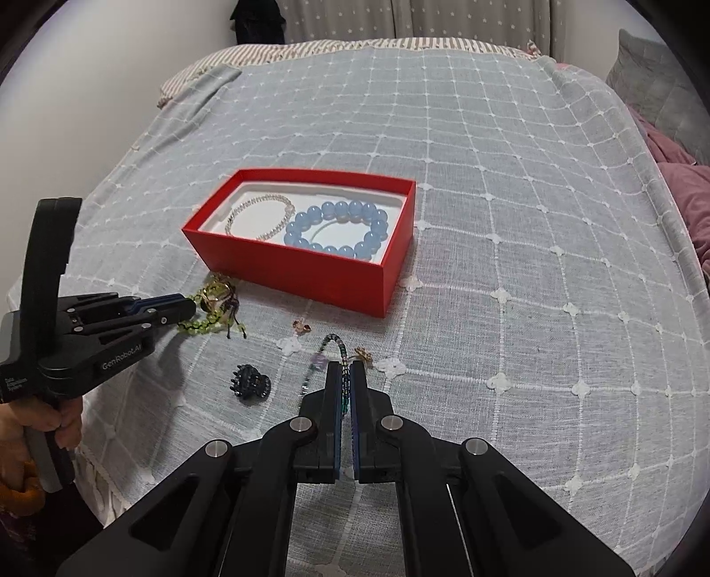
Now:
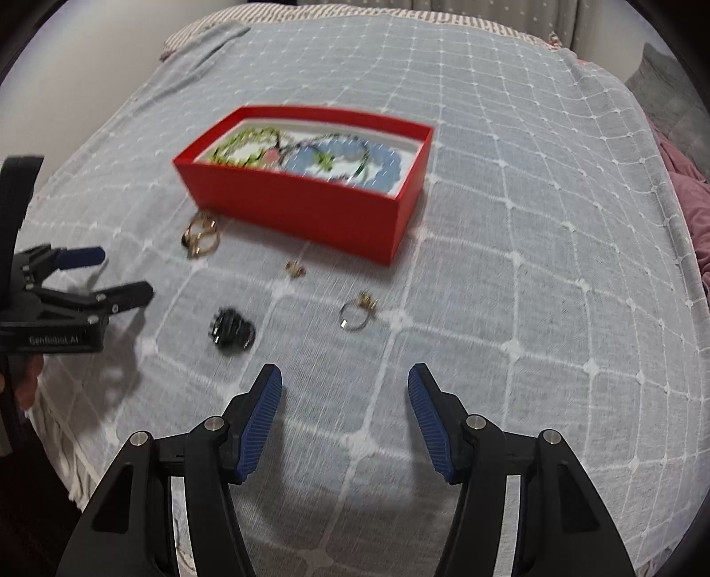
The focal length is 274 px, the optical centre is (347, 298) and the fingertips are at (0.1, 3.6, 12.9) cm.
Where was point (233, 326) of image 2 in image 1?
[251, 379]
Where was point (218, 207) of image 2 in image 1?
[227, 270]
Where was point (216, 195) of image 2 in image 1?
[225, 260]
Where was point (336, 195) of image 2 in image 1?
[331, 263]
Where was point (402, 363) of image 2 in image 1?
[397, 405]
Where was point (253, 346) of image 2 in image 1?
[269, 396]
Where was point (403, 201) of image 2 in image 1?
[388, 264]
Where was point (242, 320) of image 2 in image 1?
[259, 373]
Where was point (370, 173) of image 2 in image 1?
[360, 235]
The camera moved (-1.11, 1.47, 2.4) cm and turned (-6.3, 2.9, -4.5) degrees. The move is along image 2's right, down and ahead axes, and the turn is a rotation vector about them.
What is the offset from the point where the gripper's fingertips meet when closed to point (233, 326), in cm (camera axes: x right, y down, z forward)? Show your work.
Match in image 1: (251, 379)
Lens distortion: too large to triangulate
Estimated depth: about 14.3 cm
Right of the camera: about -6.4 cm
Down from the camera: about 1.5 cm
Offset = (right, down, depth) - fingertips = (-6.4, 1.5, 14.3) - (0.1, 3.6, 12.9) = (-6.5, -2.1, 1.4) cm
Would closing now pinch that exact spot? no
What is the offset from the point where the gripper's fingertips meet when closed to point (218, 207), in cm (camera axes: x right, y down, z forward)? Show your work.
Match in image 1: (227, 270)
Lens distortion: too large to triangulate
Estimated depth: about 19.6 cm
Right of the camera: about -10.5 cm
Down from the camera: about -7.4 cm
Offset = (right, down, depth) - fingertips = (-10.5, -7.4, 19.6) - (0.1, 3.6, 12.9) = (-10.6, -11.0, 6.7) cm
Would closing now pinch that exact spot? no
